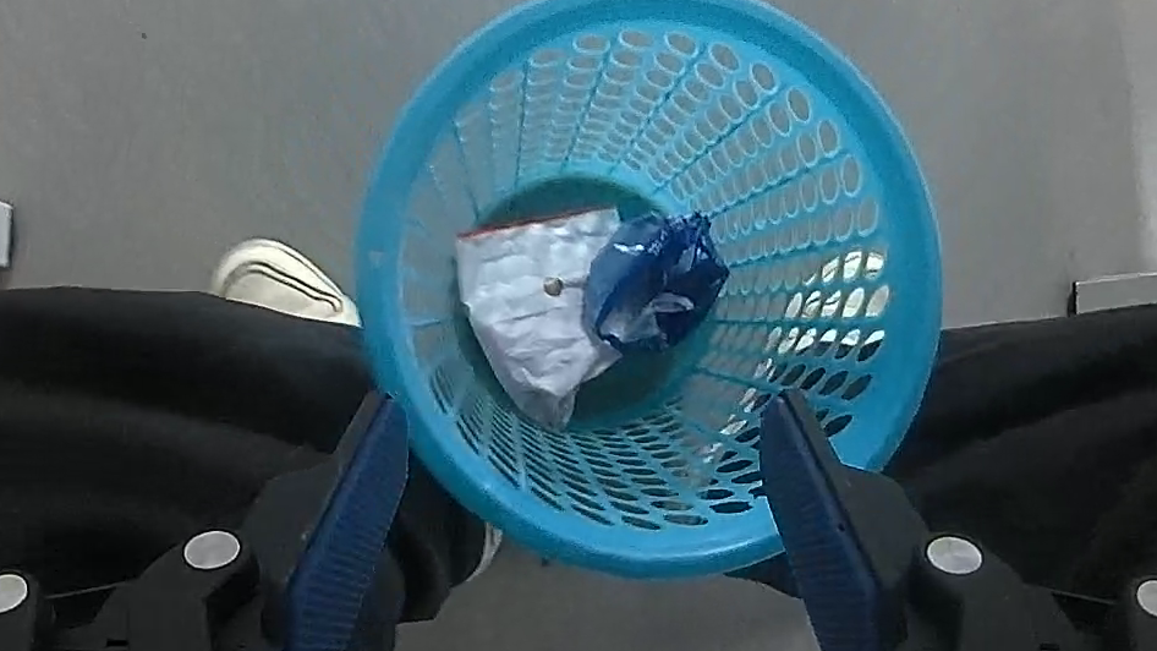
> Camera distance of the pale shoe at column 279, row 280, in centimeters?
It's 47.0 cm away.
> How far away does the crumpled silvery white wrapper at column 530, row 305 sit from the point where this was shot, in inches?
Roughly 18.9 in.
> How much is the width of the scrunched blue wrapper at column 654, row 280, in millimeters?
Around 98 mm, I'd say.
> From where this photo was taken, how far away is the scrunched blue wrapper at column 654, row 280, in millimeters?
Maybe 486 mm.
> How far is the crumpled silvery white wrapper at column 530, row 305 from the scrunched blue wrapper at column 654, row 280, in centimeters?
Roughly 8.2 cm in a straight line.
